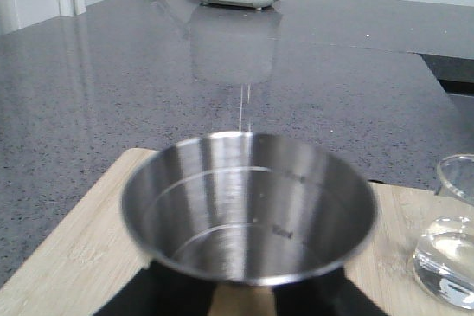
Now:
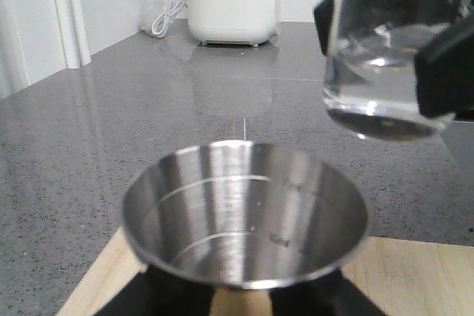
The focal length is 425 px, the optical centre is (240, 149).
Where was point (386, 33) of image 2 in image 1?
moved
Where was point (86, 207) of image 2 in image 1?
[79, 143]
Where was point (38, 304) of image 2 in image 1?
[24, 232]
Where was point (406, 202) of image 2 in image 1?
[419, 158]
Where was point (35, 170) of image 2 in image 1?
[24, 106]
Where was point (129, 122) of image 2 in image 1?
[125, 69]
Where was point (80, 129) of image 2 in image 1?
[73, 72]
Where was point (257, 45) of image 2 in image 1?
[260, 8]
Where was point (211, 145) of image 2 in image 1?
moved
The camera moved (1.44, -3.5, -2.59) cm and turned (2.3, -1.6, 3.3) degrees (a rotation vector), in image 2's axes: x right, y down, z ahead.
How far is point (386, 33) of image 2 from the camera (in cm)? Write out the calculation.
In image 1: it moved, so can't triangulate
Estimated depth ≈ 11.8 cm
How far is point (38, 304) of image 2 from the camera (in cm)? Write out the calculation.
In image 1: (24, 232)
Lens distortion: small
With the camera's turn undone = (24, 232) rotated by (-2.3, 1.6, -3.3) degrees = (42, 261)
Shift in y = 261 - 304 = -43 px
Pixels from centre = 261 - 149 = 112 px
Depth = (focal length * move down - pixels from centre * move ahead) / shift = (425 * (-3.5) - 112 * (-2.59)) / (-43) = (-1487.5 - (-290.08)) / (-43) = -1197.42 / (-43) = 27.8 cm
